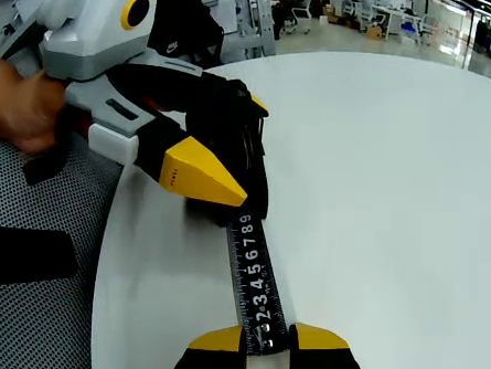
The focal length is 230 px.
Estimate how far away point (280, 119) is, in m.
0.246
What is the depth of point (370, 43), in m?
2.686
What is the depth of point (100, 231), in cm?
20.3
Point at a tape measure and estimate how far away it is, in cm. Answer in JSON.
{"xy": [264, 324], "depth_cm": 10.8}
